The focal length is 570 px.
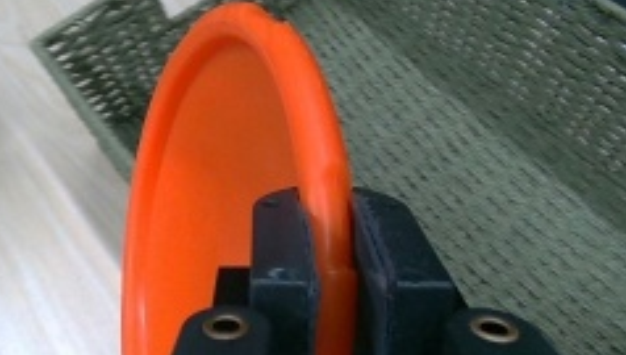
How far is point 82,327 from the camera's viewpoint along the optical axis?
38.0 centimetres

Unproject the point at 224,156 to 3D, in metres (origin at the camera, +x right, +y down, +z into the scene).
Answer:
(-0.033, -0.008, 0.209)

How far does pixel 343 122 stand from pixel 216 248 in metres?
0.241

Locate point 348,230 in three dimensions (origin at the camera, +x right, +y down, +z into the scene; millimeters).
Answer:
(6, 9, 97)

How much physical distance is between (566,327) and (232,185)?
0.257 meters

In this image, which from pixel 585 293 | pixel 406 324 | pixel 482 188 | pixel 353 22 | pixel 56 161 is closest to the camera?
pixel 406 324

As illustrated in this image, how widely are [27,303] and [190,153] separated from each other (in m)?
0.244

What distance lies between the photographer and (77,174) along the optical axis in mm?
435

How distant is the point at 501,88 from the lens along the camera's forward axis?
0.437 metres

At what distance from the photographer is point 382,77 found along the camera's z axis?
0.453 meters

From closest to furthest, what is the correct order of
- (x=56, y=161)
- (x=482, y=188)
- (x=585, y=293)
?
(x=585, y=293) → (x=482, y=188) → (x=56, y=161)

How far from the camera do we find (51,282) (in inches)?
15.59

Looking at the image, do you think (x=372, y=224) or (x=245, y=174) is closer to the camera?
(x=372, y=224)

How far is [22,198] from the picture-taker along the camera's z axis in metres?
0.429

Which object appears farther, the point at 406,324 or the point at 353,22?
the point at 353,22

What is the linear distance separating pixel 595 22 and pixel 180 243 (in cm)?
26.5

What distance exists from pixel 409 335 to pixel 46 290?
38.2 cm

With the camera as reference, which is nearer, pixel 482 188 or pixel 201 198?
pixel 201 198

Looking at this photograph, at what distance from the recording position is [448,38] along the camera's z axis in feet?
1.478

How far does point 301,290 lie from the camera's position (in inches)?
2.98

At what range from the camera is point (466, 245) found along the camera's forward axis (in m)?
0.388

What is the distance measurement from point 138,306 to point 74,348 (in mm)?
164

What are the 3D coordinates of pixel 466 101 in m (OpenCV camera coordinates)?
(0.114, -0.057, 0.439)
